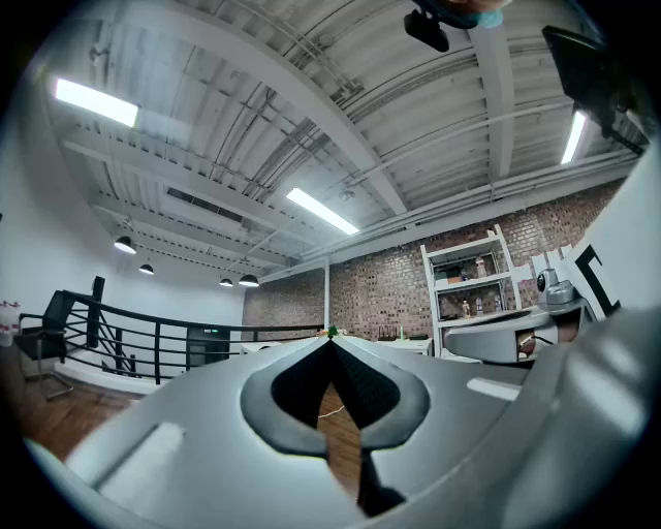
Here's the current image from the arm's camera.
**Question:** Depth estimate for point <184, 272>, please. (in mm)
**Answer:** Roughly 4429 mm.

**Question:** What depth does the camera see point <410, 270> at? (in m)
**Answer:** Looks like 2.493 m.

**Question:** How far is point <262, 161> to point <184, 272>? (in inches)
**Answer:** I get 213.4 in.

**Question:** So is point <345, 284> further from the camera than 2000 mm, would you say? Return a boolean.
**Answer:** true

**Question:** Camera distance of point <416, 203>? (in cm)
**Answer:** About 247.5 cm.

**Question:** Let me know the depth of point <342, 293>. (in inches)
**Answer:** Its depth is about 131.4 in.

